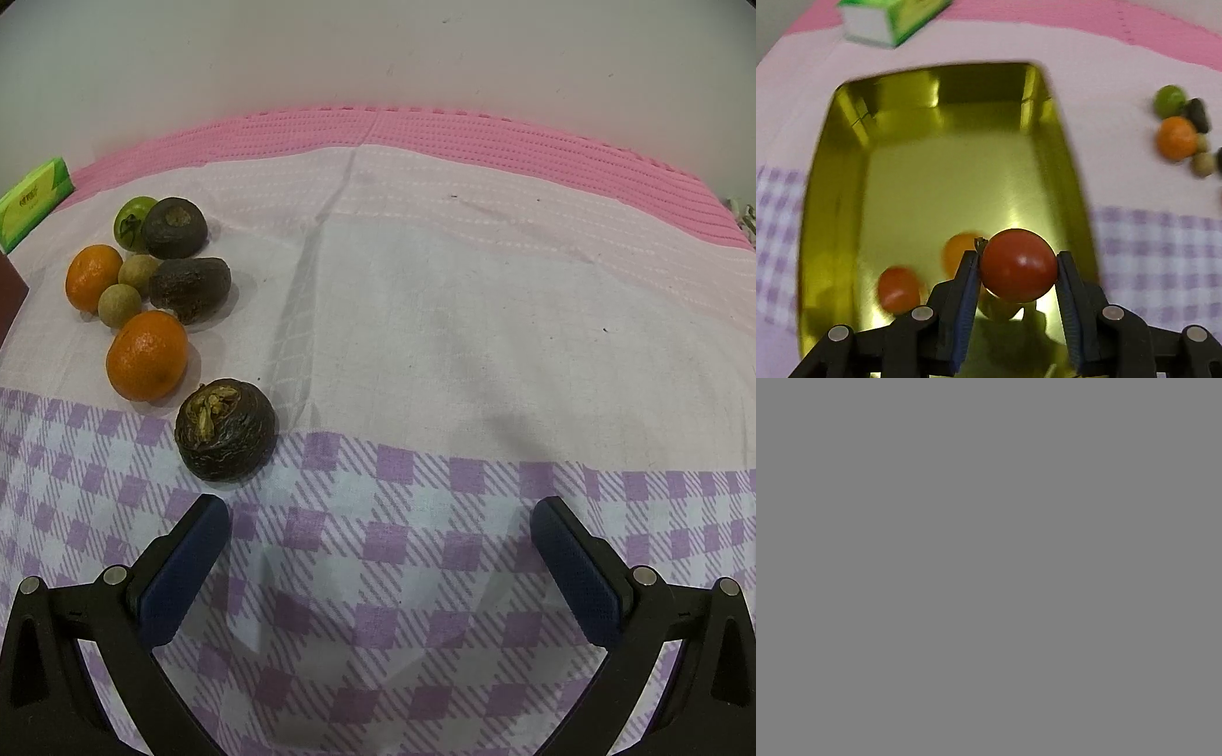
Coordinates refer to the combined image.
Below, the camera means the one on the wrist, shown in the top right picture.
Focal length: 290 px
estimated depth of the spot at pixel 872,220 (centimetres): 20.5
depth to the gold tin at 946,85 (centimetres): 23.0
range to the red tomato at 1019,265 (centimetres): 10.5
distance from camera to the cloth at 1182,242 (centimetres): 19.5
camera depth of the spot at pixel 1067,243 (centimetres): 19.7
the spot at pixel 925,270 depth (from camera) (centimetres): 18.9
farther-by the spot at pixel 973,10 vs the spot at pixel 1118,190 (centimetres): 12.5
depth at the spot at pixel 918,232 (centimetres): 20.2
